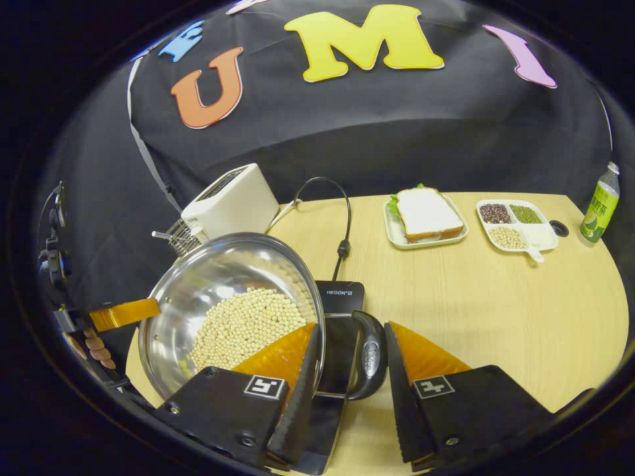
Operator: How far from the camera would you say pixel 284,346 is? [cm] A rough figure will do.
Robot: 11cm.
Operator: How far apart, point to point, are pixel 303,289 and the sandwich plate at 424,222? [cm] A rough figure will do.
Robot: 25cm.
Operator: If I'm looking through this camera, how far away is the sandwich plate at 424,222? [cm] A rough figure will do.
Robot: 33cm.
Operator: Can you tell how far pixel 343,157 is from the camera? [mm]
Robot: 539mm.
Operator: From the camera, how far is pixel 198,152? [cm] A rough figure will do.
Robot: 59cm.
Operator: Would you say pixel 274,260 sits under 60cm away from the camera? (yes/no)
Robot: Yes.
